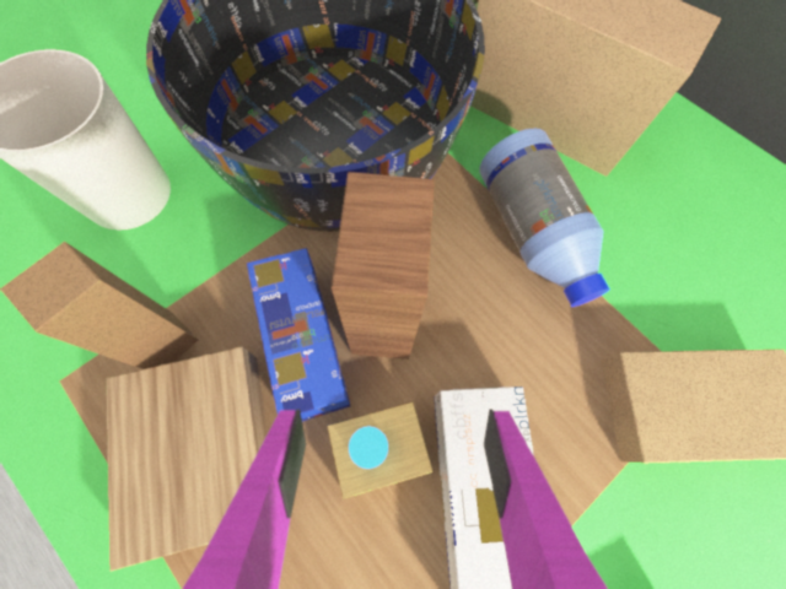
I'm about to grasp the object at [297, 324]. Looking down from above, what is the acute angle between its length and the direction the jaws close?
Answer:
Approx. 73°
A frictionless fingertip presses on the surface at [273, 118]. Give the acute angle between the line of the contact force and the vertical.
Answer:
Approx. 0°
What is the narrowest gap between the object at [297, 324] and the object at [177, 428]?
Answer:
Approx. 1.6 cm
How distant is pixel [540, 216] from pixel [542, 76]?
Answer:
Approx. 12.9 cm
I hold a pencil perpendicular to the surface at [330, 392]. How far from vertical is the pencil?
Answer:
Approx. 0°
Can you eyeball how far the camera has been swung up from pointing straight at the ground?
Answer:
Approx. 20°
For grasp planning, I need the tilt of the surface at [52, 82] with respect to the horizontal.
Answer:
Approx. 87°
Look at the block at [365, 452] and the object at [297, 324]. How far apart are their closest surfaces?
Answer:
Approx. 1.0 cm
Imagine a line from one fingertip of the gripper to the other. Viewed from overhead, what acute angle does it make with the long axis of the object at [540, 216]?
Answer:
Approx. 70°
